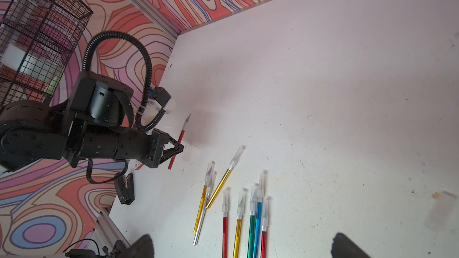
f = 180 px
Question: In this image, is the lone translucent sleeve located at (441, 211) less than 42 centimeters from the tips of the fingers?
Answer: Yes

